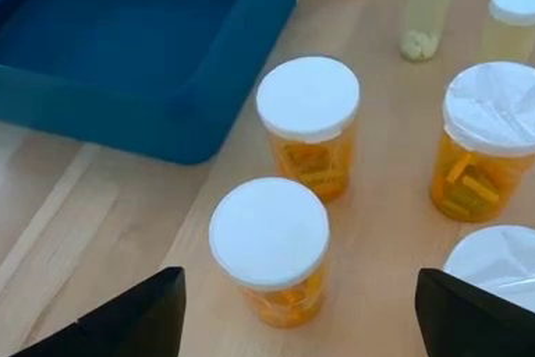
Which side edge of the image does the white cap located at [307, 92] fail to be nearer to than the small pale bottle located at [422, 50], right or left?
Right
To separate the small pale bottle located at [422, 50] from the white cap located at [307, 92] by inserting the gripper between them, on which side of the white cap located at [307, 92] does it enter in the image, right or left?
Right
